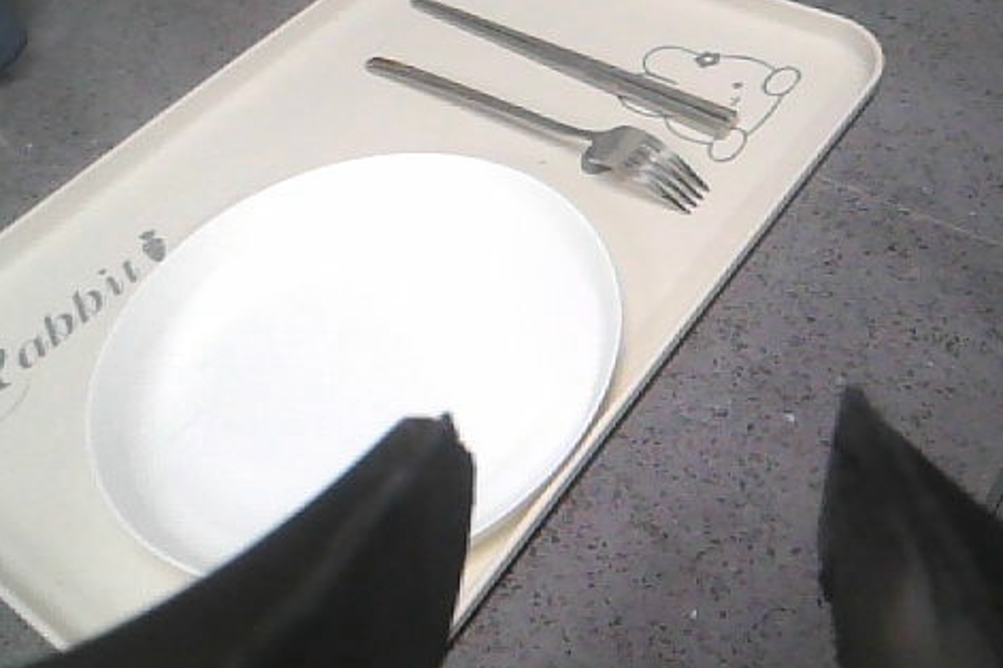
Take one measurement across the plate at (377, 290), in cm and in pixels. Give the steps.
Actual span ~ 18.1 cm
Edge pixels: (92, 390), (620, 319)
Span in pixels = sqrt((620 - 92)**2 + (390 - 319)**2) = 533 px
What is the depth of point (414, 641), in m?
0.10
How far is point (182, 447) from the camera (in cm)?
35.8
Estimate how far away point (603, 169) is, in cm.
44.0
